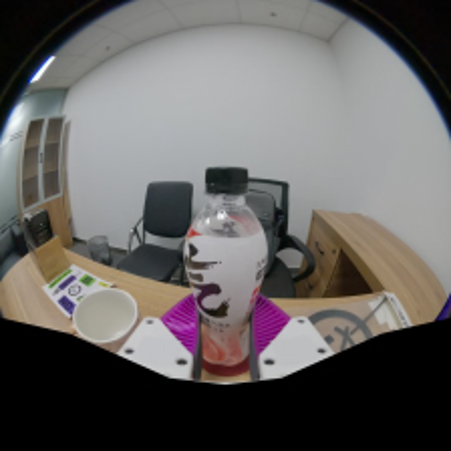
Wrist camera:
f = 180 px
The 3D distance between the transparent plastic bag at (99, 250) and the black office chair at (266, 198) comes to 167.4 cm.
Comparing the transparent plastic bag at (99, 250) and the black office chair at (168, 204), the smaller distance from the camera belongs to the black office chair.
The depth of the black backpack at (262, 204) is 83.8 cm.
